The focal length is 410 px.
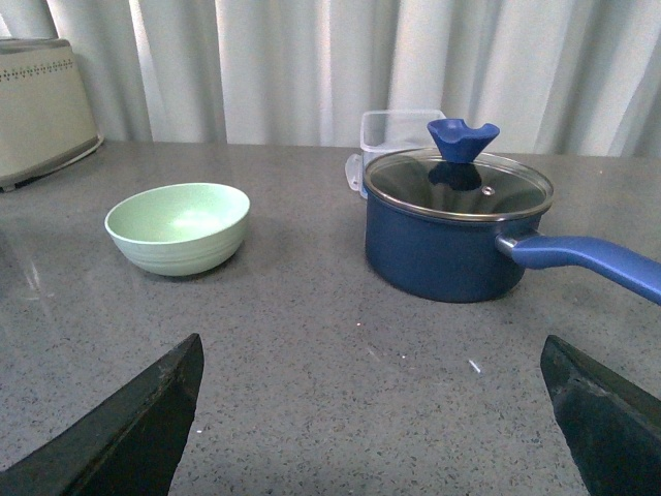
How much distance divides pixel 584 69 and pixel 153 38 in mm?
731

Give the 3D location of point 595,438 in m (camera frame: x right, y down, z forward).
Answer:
(0.053, 0.037, 0.082)

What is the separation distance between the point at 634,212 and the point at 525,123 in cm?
26.1

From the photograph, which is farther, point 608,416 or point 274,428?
point 274,428

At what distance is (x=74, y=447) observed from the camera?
6.4cm

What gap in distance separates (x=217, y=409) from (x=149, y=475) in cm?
20.4

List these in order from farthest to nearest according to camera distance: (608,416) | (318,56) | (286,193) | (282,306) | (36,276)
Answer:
(318,56)
(286,193)
(36,276)
(282,306)
(608,416)

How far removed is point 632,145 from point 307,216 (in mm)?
629

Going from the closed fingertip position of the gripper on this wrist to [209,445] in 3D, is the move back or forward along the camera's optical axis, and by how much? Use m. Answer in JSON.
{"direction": "forward", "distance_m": 0.146}

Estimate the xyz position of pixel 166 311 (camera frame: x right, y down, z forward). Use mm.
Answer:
(-141, 50, 353)

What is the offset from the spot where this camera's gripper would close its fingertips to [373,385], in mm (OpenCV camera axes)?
(22, 70, 184)

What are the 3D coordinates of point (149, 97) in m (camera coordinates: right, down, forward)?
(-0.334, -0.285, 0.750)

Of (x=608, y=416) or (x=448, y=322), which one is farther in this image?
(x=448, y=322)

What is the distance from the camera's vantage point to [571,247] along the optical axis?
0.270 m

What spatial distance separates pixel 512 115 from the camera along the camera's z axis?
711 millimetres

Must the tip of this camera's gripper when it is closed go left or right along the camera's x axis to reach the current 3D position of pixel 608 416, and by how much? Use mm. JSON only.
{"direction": "right", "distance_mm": 46}

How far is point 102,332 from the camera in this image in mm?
332

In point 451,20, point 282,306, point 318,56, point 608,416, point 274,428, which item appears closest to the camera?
point 608,416

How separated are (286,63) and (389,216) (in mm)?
486

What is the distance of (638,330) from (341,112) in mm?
556

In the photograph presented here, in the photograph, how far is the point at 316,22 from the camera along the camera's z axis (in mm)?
666

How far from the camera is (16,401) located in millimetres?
274

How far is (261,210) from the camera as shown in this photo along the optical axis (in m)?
0.528

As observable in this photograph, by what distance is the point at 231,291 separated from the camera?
0.378 metres

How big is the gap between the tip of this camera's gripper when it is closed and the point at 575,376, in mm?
47

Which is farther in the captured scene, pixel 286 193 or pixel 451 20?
pixel 451 20

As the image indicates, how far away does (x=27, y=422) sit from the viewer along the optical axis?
26.0 cm
